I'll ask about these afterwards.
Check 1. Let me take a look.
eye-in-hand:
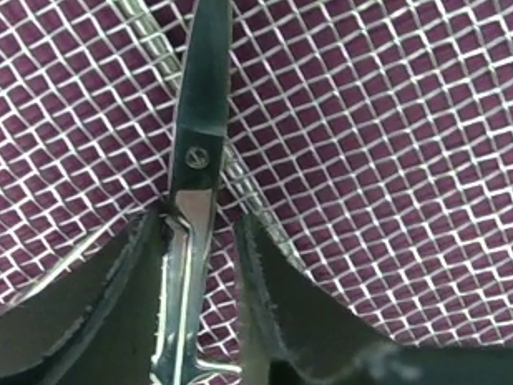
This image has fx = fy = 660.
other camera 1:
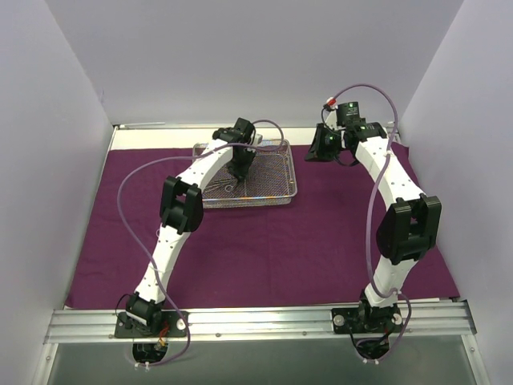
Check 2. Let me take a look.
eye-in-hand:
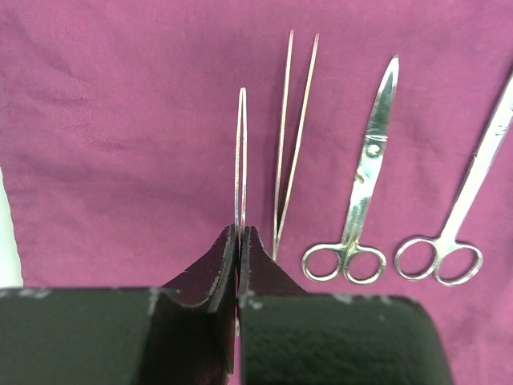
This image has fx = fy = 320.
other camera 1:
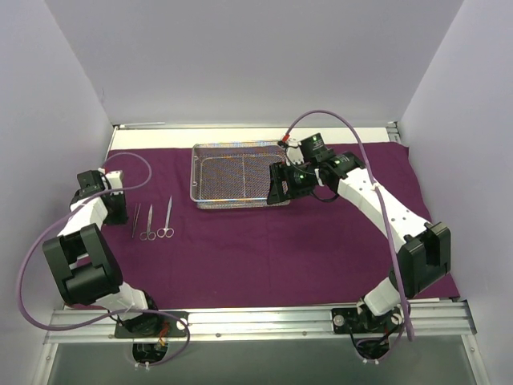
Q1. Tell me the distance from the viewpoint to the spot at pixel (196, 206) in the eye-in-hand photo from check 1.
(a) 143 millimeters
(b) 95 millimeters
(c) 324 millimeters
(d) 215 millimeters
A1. (a) 143 millimeters

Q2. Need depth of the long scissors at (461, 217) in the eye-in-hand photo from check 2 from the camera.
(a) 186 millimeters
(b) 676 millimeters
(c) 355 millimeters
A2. (a) 186 millimeters

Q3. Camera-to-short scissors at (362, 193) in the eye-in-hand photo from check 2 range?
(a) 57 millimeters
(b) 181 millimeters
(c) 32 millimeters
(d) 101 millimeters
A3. (b) 181 millimeters

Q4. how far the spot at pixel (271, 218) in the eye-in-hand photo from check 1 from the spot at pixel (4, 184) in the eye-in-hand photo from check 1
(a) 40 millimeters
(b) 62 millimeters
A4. (b) 62 millimeters

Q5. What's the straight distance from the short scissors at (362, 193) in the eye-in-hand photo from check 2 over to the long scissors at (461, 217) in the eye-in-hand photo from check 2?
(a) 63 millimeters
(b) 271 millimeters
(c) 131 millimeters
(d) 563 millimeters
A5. (a) 63 millimeters

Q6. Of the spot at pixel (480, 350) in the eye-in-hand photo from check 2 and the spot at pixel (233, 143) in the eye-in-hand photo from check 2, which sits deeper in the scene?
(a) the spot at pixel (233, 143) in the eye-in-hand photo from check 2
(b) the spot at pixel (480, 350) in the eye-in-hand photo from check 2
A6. (b) the spot at pixel (480, 350) in the eye-in-hand photo from check 2

